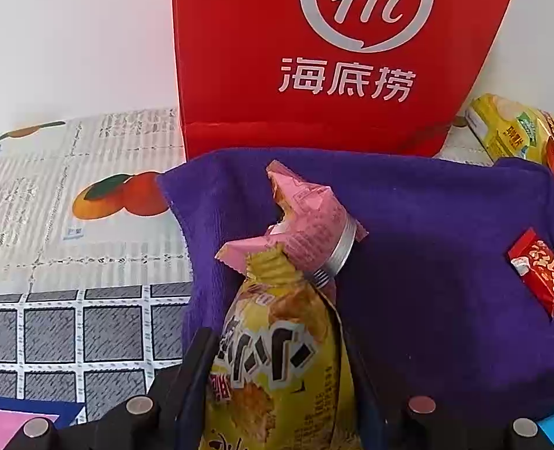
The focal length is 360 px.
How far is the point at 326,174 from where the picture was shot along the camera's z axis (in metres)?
0.253

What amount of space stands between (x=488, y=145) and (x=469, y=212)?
0.141 metres

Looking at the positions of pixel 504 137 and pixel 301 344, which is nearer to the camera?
pixel 301 344

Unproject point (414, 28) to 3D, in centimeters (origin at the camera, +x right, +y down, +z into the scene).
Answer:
(8.8, -12.8, 19.4)

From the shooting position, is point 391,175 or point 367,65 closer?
point 367,65

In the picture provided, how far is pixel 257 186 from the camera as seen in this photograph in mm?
237

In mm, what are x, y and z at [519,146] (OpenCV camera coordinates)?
(257, -88, 311)

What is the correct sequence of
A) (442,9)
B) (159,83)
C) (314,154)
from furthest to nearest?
(159,83) → (314,154) → (442,9)

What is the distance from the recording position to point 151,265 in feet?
0.721

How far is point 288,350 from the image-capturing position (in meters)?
0.079

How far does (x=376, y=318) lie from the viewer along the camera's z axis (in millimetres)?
210

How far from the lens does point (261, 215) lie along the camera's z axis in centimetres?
23.5

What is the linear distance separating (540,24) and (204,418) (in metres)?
0.532

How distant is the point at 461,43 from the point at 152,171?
25.6 cm

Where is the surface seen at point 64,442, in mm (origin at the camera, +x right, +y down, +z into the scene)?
(-49, 49, 60)

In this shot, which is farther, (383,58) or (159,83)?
(159,83)

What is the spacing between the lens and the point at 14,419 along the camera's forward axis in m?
0.141

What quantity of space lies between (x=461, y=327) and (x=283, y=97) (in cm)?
19.6

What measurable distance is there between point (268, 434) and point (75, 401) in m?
0.141

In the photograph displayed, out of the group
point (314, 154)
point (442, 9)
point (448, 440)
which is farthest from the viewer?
point (314, 154)

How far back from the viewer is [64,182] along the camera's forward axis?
0.855ft

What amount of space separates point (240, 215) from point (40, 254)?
5.82 inches

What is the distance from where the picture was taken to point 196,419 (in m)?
0.078
